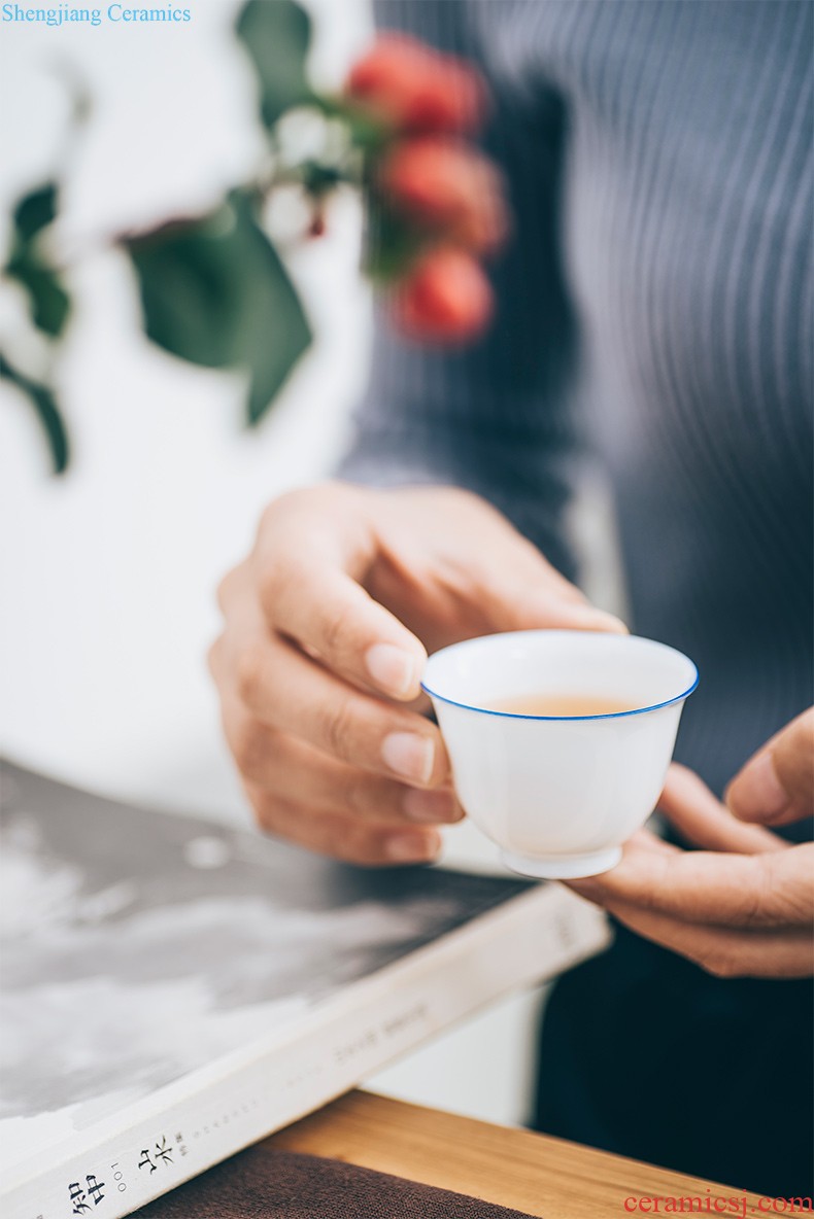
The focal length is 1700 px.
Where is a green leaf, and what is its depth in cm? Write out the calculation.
Position in the image: (221, 300)
Opposite edges: (170, 227), (283, 381)
Span in pixels = √((283 − 170)² + (381 − 227)²) = 191 px
Physical span ≈ 5.0 cm
Distance from the camera = focal length × physical span / span in pixels = 1700 × 5.0 / 191 = 44.5 cm
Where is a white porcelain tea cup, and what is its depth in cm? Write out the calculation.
Position in the image: (560, 757)
Opposite edges: (540, 630), (583, 874)
Span in pixels = √((583 − 540)² + (874 − 630)²) = 248 px
Physical span ≈ 6.0 cm
Distance from the camera = focal length × physical span / span in pixels = 1700 × 6.0 / 248 = 41.1 cm
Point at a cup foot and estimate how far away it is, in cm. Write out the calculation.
Position in the image: (563, 865)
Opposite edges: (507, 866), (617, 862)
Span in pixels = √((617 − 507)² + (866 − 862)²) = 110 px
Physical span ≈ 2.8 cm
Distance from the camera = focal length × physical span / span in pixels = 1700 × 2.8 / 110 = 43.3 cm
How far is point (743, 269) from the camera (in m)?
0.501
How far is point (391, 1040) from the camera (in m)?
0.432
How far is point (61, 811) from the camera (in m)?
0.530
